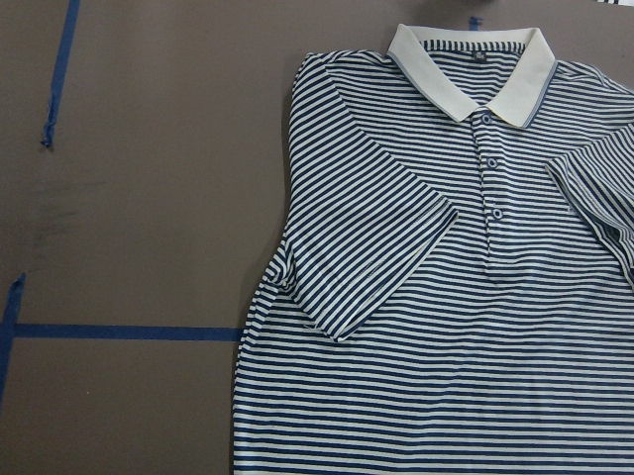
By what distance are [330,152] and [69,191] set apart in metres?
0.218

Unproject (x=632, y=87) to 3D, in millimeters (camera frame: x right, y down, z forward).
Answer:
(351, -170, 510)

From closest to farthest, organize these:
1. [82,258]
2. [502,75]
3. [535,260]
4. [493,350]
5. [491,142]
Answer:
[82,258]
[493,350]
[535,260]
[491,142]
[502,75]

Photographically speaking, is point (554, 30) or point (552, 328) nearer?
point (552, 328)

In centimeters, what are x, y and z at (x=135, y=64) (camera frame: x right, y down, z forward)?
(-16.4, -15.8, 41.4)

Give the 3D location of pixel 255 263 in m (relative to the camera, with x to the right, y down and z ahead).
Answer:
(-0.051, 0.019, 0.378)

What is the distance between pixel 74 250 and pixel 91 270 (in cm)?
2.1

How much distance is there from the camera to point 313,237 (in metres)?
0.385

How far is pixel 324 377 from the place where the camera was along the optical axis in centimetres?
35.6

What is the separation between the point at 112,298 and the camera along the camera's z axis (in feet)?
1.147

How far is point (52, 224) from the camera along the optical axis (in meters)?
0.359

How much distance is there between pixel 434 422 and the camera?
0.356 metres

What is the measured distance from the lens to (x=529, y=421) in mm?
367

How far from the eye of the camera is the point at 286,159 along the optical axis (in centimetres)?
41.2

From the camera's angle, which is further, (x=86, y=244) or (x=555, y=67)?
(x=555, y=67)

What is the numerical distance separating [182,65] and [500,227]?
0.325 m

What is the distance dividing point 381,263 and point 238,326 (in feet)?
0.423

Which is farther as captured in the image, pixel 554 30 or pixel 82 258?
pixel 554 30

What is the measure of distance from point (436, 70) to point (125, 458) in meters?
0.433

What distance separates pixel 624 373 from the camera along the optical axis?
392 mm

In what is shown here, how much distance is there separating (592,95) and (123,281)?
1.643ft

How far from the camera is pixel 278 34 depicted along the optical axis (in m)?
0.453

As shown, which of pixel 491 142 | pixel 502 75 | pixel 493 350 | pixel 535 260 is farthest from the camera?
pixel 502 75
